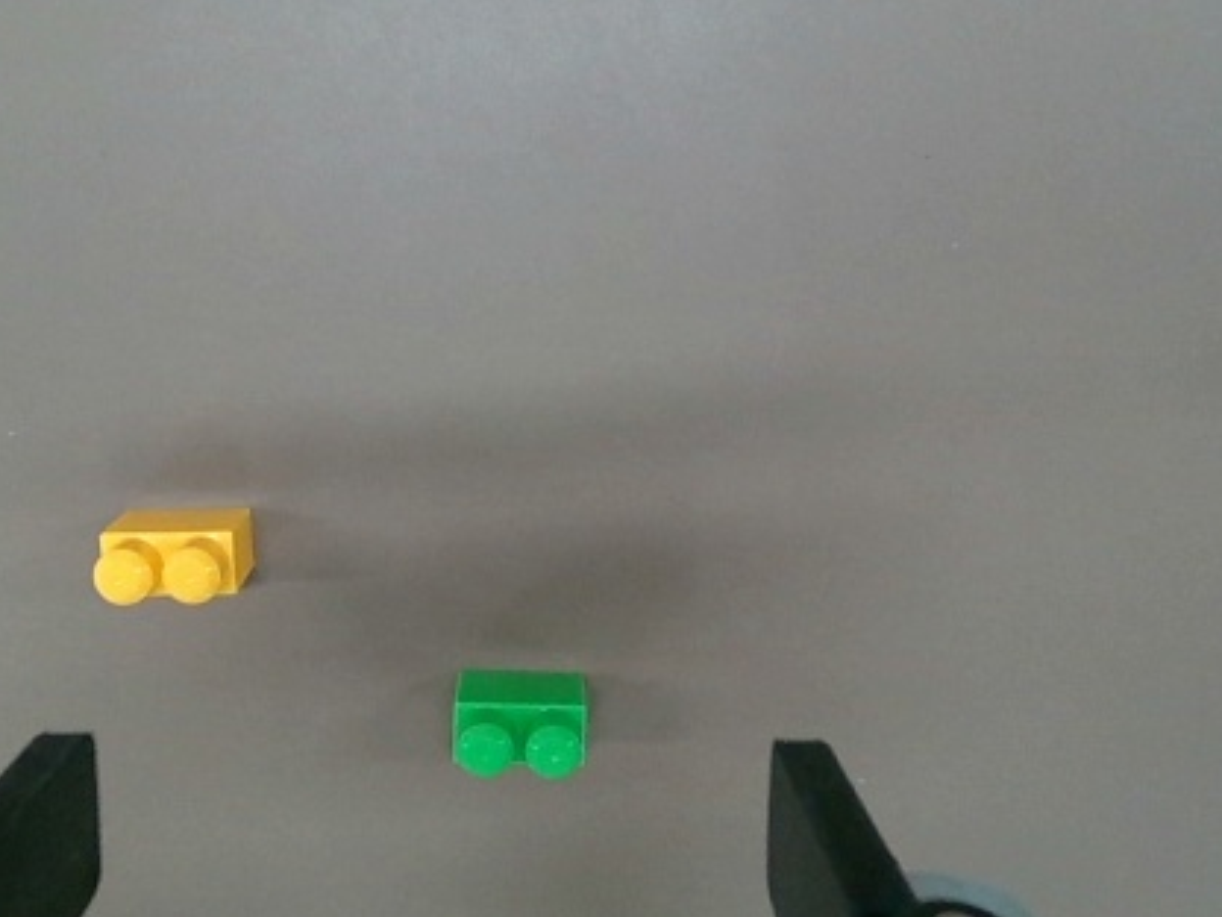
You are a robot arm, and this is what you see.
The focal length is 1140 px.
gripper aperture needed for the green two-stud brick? Best guess: 6.2 centimeters.
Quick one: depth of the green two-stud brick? 53.4 centimeters.
